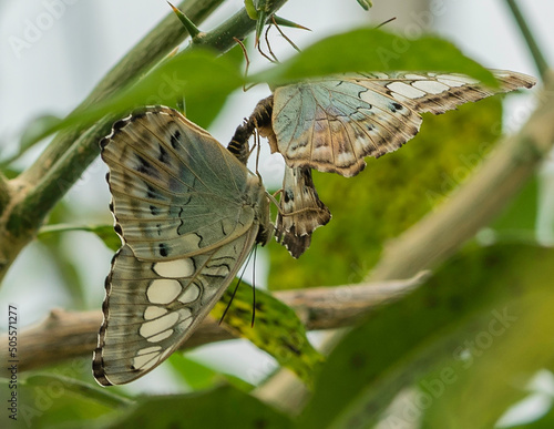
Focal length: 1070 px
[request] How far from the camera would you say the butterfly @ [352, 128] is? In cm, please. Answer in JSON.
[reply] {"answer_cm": 24.0}
